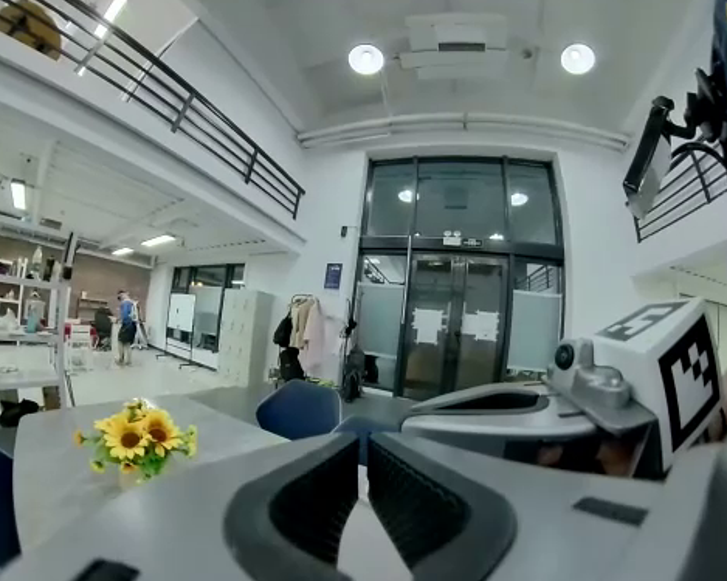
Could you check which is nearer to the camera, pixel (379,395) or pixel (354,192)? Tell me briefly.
Pixel (379,395), by the look of it.
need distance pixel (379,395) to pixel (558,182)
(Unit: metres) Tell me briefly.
Around 4.94m.
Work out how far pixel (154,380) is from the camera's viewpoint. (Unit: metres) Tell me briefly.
Roughly 3.19m from the viewpoint.
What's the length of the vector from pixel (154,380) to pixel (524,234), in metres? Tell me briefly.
Close to 7.06m.
